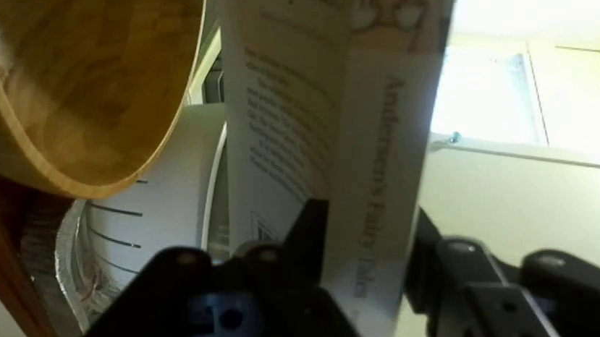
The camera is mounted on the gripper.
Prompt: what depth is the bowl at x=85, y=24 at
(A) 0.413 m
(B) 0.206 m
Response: A

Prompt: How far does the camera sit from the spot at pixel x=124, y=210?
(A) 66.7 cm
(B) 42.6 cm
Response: B

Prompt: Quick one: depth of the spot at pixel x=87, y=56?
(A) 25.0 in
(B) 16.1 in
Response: B

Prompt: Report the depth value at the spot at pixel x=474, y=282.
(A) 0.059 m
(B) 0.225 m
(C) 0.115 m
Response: C

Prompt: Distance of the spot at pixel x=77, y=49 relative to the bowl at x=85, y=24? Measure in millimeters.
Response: 22 mm

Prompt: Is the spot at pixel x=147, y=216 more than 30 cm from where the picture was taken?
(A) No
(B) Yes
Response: B

